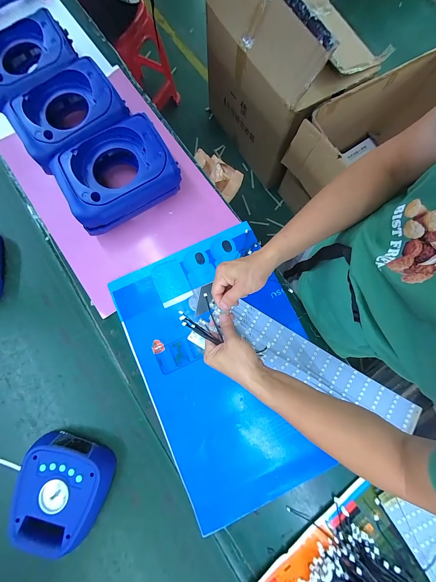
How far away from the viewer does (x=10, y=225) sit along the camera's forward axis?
52.6 centimetres

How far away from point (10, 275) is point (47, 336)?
0.537 ft

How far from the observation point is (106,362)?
486mm

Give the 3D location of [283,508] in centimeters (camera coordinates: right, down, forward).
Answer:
(12.2, 40.2, 43.6)

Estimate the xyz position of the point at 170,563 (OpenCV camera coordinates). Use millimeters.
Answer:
(-86, 497, 431)

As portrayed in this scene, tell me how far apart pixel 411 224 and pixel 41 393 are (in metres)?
0.669

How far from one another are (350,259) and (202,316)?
0.288 m

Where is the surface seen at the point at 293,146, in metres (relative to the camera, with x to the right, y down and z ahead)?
(0.296, -0.565, 0.897)

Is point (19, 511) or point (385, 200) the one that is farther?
point (19, 511)

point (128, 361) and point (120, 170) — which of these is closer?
point (128, 361)

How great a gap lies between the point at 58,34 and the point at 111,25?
69.1 centimetres

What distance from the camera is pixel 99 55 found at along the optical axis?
1.884 ft

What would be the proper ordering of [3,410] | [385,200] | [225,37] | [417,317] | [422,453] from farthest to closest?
[225,37] > [3,410] > [385,200] > [422,453] > [417,317]

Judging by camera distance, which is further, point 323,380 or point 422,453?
point 323,380

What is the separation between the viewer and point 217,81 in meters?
1.123

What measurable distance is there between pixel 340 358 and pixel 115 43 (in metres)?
1.492

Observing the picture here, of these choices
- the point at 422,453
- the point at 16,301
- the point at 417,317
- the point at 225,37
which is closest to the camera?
the point at 417,317

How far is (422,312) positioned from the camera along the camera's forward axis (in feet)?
0.696

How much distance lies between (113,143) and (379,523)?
0.879m

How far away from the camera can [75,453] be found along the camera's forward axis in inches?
16.73

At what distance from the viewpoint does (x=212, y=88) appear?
3.930 ft

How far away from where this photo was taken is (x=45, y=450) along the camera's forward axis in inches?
16.55

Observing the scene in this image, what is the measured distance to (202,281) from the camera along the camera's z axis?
1.678 feet
